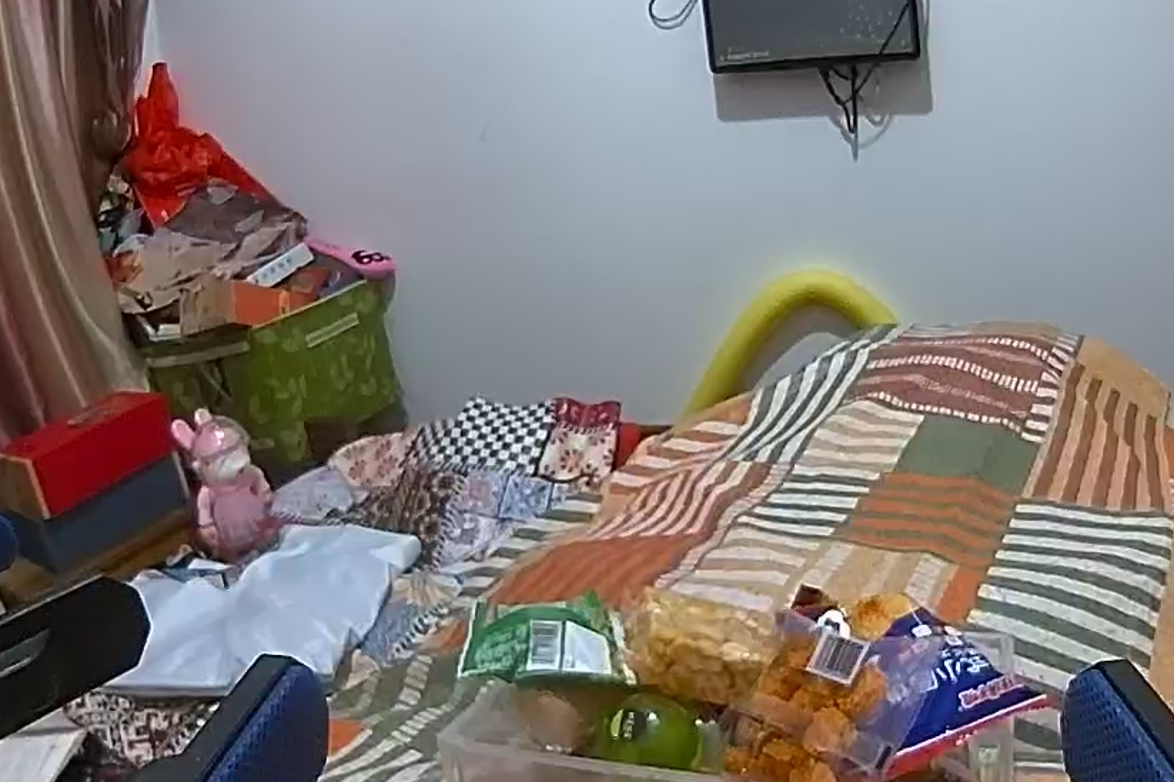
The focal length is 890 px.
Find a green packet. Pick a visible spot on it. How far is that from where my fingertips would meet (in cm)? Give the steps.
Where the fingertips would meet: at (696, 670), depth ≈ 12.9 cm
Green packet: at (568, 641), depth ≈ 39.4 cm
Forward = object depth - fingertip depth = 39.4 - 12.9 = 26.5 cm
Right of the fingertips ≈ -5.6 cm
Down from the fingertips ≈ 6.2 cm
Distance = √(forward² + right² + down²) = √(26.5² + (-5.6)² + 6.2²) = 27.8 cm
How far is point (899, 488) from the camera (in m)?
0.674
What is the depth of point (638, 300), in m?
1.839
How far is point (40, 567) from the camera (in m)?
1.036
